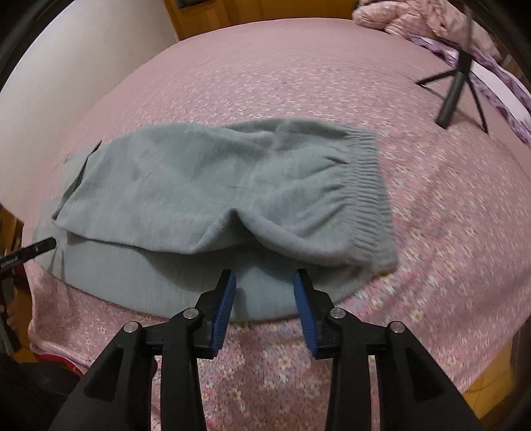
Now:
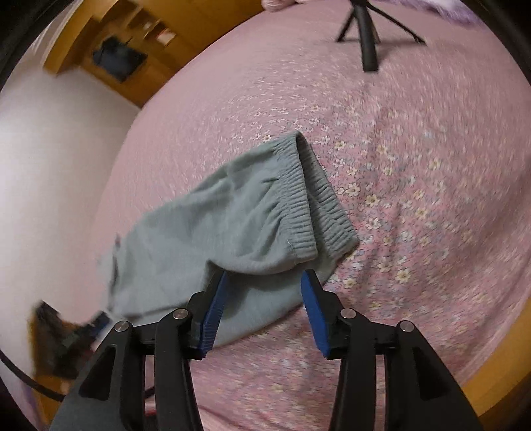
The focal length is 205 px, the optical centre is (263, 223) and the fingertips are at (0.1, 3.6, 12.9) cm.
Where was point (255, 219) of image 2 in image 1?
[305, 192]
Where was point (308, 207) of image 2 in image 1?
[376, 208]
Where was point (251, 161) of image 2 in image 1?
[314, 131]
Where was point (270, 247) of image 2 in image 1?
[316, 230]
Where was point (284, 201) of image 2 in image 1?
[352, 189]
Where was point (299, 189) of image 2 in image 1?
[372, 185]
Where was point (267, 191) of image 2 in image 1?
[326, 169]
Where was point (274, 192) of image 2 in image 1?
[339, 175]
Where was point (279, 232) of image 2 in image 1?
[339, 219]
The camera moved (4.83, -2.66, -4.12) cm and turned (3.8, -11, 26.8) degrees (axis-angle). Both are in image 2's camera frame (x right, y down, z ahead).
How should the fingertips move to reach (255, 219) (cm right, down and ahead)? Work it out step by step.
Same point in image 1: (305, 192)
Lens distortion: small
Corrected for the turn = (305, 192) rotated by (-3.8, 11, -26.8) degrees = (329, 179)
Shift in x = 329 - 255 = 74 px
Pixels from centre = 329 - 263 = 66 px
Depth = (focal length * move right - pixels from centre * move ahead) / shift = (205 * 4.83 - 66 * (-4.12)) / 74 = (990.15 - (-271.92)) / 74 = 1262.07 / 74 = 17.1 cm
Right of the camera = (x - centre x) * depth / focal length = (255 - 263) * 17.1 / 205 = -0.7 cm
Down from the camera = (y - centre y) * depth / focal length = (219 - 223) * 17.1 / 205 = -0.3 cm
From the fingertips = (right, down, depth) - fingertips = (-0.7, -0.3, 17.1) - (0.1, 3.6, 12.9) = (-0.8, -3.9, 4.2) cm
Between the fingers? no
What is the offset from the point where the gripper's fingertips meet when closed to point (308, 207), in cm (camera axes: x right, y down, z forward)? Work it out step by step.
Same point in image 1: (376, 208)
Lens distortion: too large to triangulate
Depth ≈ 15.2 cm
Right of the camera = (x - centre x) * depth / focal length = (308 - 263) * 15.2 / 205 = 3.3 cm
Down from the camera = (y - centre y) * depth / focal length = (207 - 223) * 15.2 / 205 = -1.2 cm
From the fingertips = (right, down, depth) - fingertips = (3.3, -1.2, 15.2) - (0.1, 3.6, 12.9) = (3.2, -4.8, 2.3) cm
Between the fingers? no
